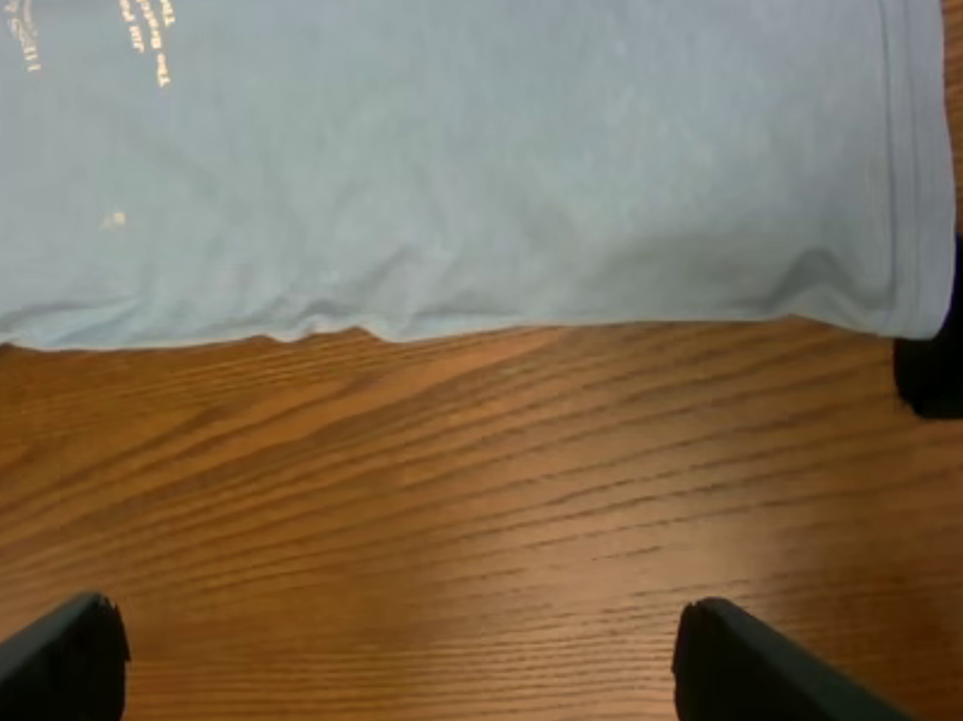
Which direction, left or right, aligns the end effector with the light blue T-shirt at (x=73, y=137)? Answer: left
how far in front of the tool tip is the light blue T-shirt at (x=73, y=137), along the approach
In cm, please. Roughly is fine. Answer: 26
